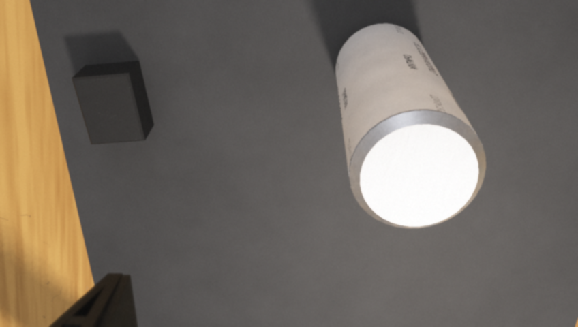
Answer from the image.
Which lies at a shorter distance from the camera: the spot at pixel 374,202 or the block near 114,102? spot at pixel 374,202
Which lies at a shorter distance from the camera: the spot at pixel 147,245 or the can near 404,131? can near 404,131
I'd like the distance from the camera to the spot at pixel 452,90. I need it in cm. 34.2
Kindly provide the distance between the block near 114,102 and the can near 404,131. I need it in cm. 18.6
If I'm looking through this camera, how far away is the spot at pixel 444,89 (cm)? 23.9
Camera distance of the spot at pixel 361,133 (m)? 0.219
